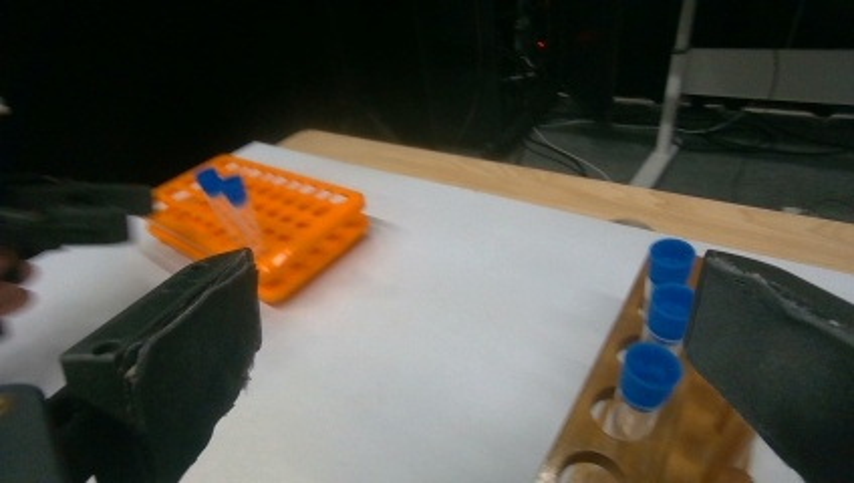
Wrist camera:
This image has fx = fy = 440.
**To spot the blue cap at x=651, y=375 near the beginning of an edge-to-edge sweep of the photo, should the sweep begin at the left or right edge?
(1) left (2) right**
2

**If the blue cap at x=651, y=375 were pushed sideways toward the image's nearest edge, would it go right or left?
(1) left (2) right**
2

